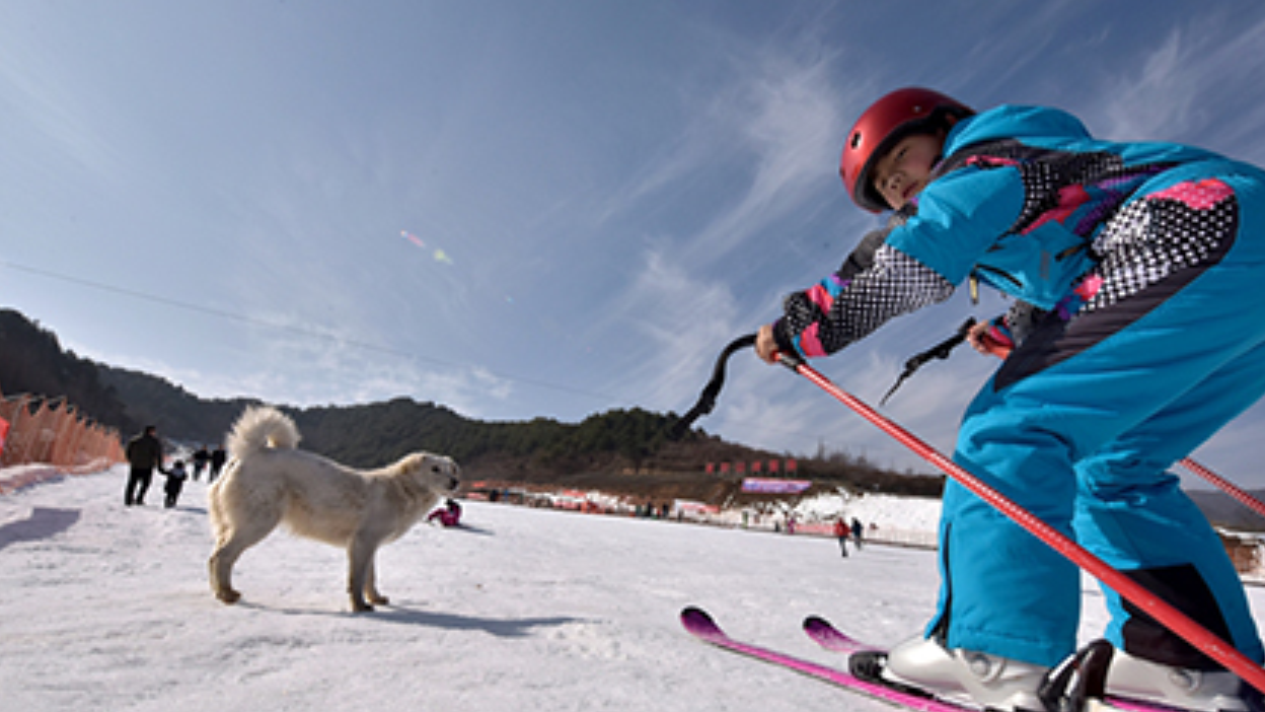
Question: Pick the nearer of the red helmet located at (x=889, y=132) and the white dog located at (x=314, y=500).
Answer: Pretty sure it's the red helmet.

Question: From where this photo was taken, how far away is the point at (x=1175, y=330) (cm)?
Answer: 91.1 cm, roughly.

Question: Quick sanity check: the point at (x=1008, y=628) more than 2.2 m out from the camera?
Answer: Nope.

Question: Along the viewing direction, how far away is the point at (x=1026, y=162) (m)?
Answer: It's about 1.016 m away.

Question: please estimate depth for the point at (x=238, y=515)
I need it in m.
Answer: I'd say 1.876 m.

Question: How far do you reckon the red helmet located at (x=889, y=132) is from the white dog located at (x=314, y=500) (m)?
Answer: Around 1.781 m.

